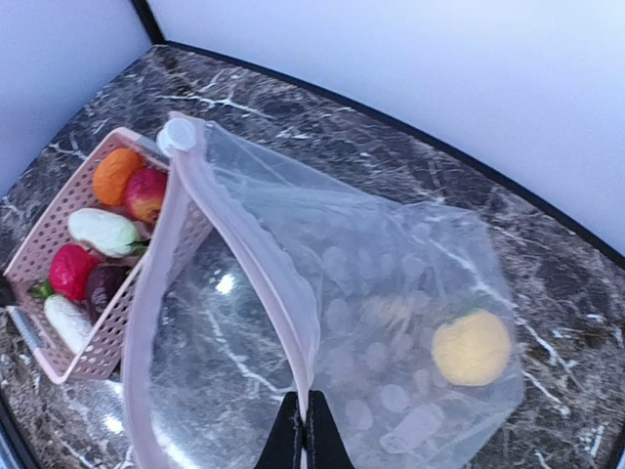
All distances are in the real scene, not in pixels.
[request] Quick check: how far is the point at <296, 19> from the point at <202, 450>?
[reply] about 58.3 centimeters
[request] What distance separates the point at <147, 49> from the camera?
[reply] about 69.4 centimeters
[request] dist the point at <522, 253> to the point at <78, 363>?
[reply] about 52.2 centimeters
